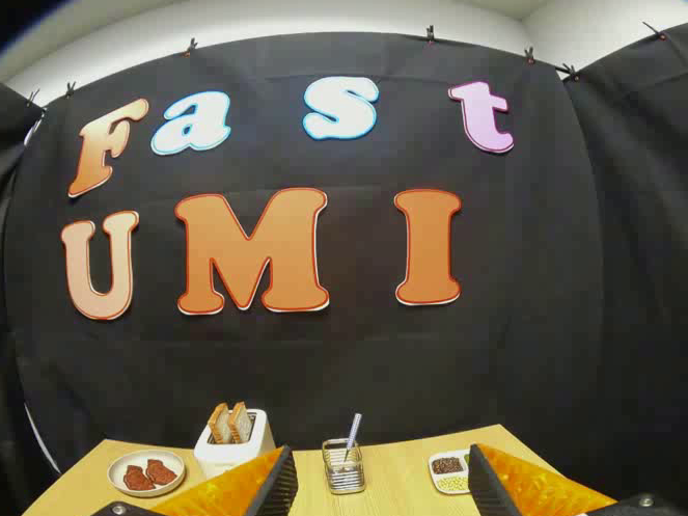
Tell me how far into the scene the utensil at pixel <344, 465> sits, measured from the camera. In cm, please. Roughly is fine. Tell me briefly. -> From the viewpoint of this photo, the utensil at pixel <344, 465> is 51 centimetres away.
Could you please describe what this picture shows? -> A gripper with two orange fingers faces a light wooden table holding food and containers, in front of a black curtain bearing large letters that spell "Fast UMI".
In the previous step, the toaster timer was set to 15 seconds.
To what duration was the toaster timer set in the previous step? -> The toaster timer was set to 15 seconds.
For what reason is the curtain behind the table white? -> The curtain is black, not white.
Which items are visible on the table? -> Plate of brown food, bread in a white toaster, clear glass with a utensil, divided dish
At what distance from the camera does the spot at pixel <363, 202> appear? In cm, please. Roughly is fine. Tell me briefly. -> The estimated depth of the spot at pixel <363, 202> from the camera is 75 centimetres.
